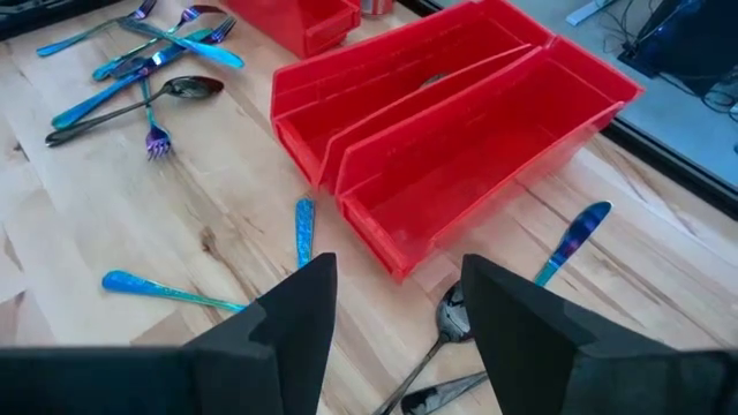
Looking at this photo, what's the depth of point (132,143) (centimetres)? 42.6
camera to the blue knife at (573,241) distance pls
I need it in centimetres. 38.5
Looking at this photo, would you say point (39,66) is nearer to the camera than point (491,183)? nope
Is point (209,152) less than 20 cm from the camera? nope
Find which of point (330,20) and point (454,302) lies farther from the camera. point (330,20)
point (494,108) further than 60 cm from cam nope
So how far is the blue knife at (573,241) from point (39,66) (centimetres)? 68.6
